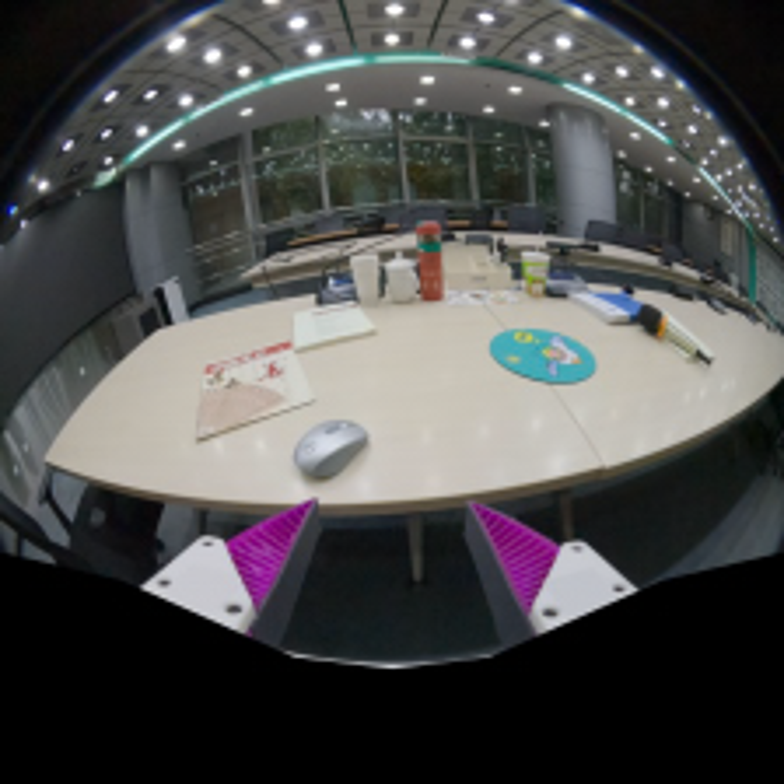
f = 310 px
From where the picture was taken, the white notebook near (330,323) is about seventy-three centimetres away.
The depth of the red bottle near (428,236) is seventy-four centimetres.
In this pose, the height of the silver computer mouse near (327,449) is three centimetres.
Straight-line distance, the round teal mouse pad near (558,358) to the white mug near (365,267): fifty-three centimetres.
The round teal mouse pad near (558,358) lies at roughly fifty-two centimetres from the camera.
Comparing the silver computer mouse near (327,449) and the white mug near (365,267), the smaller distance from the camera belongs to the silver computer mouse.
